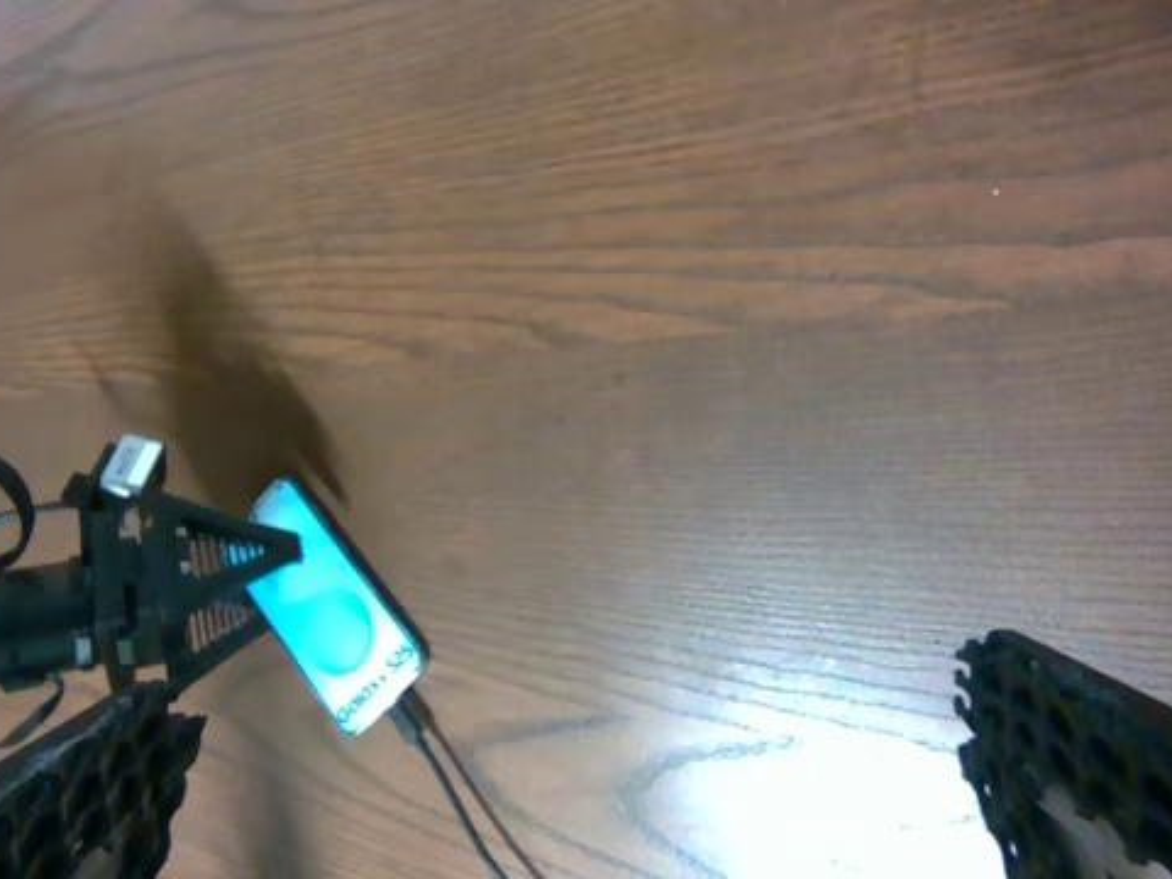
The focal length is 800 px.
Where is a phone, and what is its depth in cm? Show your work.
Location: (338, 621)
Edges: (256, 500), (392, 703)
Apparent size = sqrt((392 - 256)**2 + (703 - 500)**2) = 244 px
Physical size ~ 15.0 cm
Distance = focal length * physical size / apparent size = 800 * 15.0 / 244 = 49.2 cm
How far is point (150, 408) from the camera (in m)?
0.555
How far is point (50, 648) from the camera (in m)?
0.365
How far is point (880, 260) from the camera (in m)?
0.318
